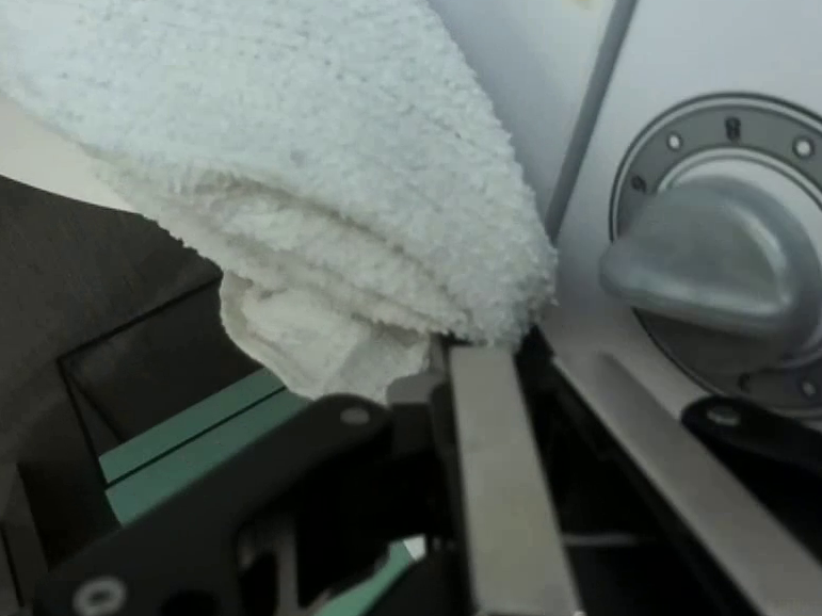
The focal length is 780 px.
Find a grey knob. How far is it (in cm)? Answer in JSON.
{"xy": [711, 257], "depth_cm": 13.4}
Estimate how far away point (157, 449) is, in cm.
149.3
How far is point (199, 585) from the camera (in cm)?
8.4
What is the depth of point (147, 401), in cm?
188.5
